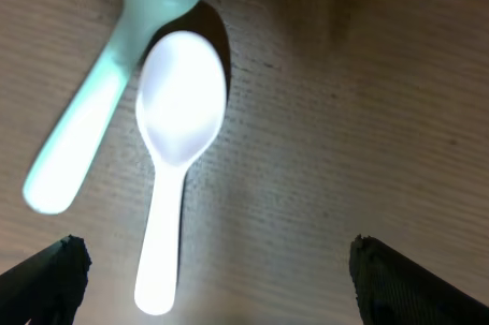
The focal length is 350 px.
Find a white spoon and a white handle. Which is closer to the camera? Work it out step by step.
White spoon: at (183, 87), depth ≈ 12.2 cm
White handle: at (156, 275), depth ≈ 17.9 cm
Depths: 12.2 < 17.9
Closer: white spoon
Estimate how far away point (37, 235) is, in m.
0.179
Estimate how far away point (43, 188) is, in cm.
15.2
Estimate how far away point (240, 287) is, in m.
0.190
